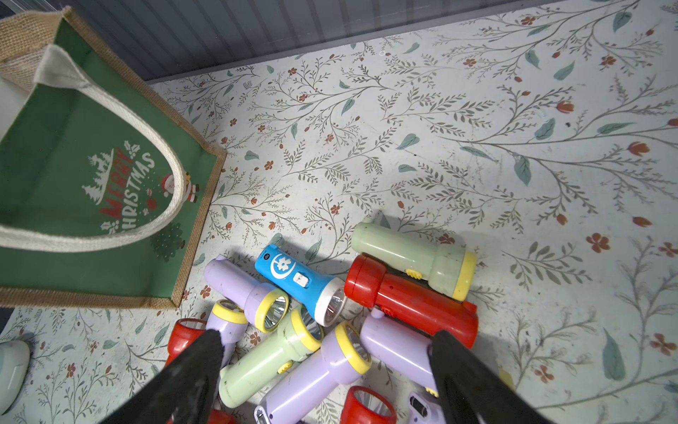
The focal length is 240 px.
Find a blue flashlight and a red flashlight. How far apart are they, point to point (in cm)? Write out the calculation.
Blue flashlight: pixel (316, 289), depth ≈ 24.3 cm
Red flashlight: pixel (406, 301), depth ≈ 22.2 cm
Gap in the image plane ≈ 8.5 cm
Depth gap = 24.3 − 22.2 = 2.1 cm
Distance = √(gap in the image plane² + depth gap²) = √(8.5² + 2.1²) = 8.8 cm
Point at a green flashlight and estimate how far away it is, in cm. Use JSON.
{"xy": [295, 340], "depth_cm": 23.2}
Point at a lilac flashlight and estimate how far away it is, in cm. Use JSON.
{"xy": [392, 342], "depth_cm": 21.4}
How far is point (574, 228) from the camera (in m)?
0.227
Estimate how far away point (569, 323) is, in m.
0.206
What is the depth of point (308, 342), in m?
0.230
